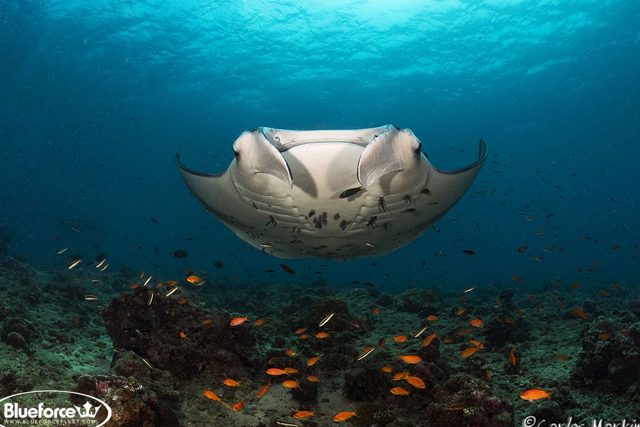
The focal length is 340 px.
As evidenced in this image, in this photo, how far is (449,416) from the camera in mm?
3922

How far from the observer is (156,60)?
28052 mm

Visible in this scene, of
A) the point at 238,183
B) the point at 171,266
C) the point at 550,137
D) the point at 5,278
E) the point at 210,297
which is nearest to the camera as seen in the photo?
the point at 238,183

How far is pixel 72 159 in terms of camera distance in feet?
200

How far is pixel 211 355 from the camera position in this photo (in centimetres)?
554

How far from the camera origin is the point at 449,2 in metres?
22.1

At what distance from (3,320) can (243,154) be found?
24.8 feet

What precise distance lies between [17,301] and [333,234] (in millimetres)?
9300

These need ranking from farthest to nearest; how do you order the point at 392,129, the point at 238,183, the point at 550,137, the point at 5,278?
the point at 550,137 → the point at 5,278 → the point at 238,183 → the point at 392,129

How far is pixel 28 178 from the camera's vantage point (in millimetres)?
69450

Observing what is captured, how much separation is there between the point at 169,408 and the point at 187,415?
0.40 metres

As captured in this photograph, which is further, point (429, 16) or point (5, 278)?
point (429, 16)

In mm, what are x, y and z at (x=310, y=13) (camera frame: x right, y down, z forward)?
(-592, -13752, 23110)

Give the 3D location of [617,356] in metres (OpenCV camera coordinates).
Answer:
(4.26, 2.04, 4.73)

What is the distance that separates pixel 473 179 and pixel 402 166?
2020 mm

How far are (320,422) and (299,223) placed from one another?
2.74m

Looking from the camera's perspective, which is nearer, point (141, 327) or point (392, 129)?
point (392, 129)

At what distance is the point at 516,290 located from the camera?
20154mm

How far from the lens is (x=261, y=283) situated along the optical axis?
764 inches

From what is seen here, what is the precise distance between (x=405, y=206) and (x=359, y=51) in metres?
26.3

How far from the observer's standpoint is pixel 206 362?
215 inches

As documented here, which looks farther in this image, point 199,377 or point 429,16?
point 429,16

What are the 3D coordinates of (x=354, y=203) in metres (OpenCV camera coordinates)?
(0.40, -0.12, 3.86)
